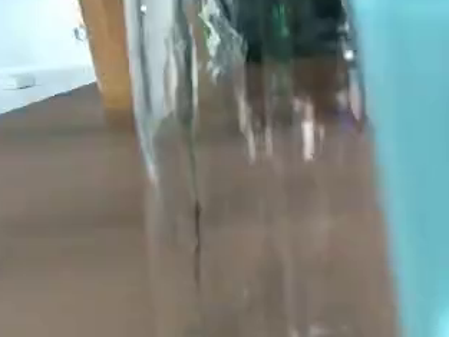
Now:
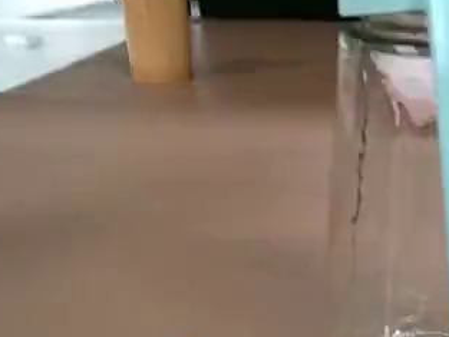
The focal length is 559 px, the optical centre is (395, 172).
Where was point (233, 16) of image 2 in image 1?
hidden
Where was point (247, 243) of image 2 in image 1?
[127, 278]
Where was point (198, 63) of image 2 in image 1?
hidden
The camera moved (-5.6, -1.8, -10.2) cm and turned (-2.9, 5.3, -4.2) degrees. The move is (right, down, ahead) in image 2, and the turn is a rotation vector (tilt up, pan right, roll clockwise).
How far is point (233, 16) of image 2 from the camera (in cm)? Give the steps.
Match in image 1: hidden, so can't triangulate
Estimated depth ≈ 130.7 cm
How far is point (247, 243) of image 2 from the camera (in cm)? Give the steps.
Match in image 1: (127, 278)
Lens distortion: small
Corrected for the turn = (127, 278) rotated by (2.9, -5.3, 4.2) degrees = (56, 231)
Shift in x = 56 − 247 = -191 px
Pixels from centre = 56 − 395 = -339 px
Depth = (focal length × move right − pixels from centre × move ahead) ÷ shift = (559 × (-5.6) − (-339) × (-10.2)) ÷ (-191) = (-3130.4 − 3457.8) ÷ (-191) = -6588.2 ÷ (-191) = 34.5 cm
